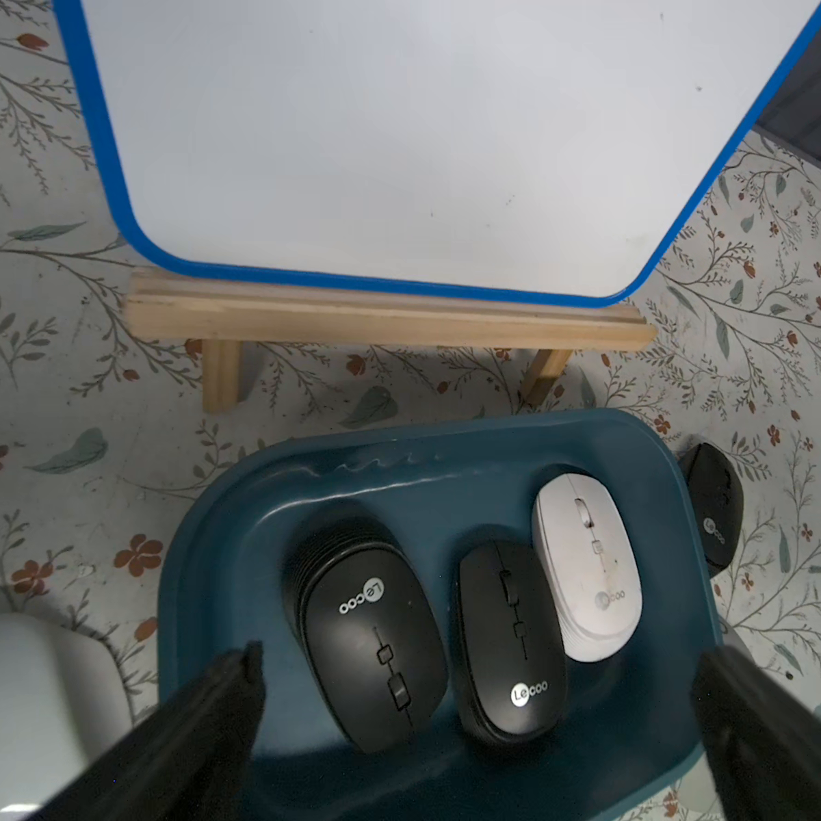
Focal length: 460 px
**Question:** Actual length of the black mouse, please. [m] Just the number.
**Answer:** 0.096

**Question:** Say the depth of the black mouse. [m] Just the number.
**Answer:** 0.205

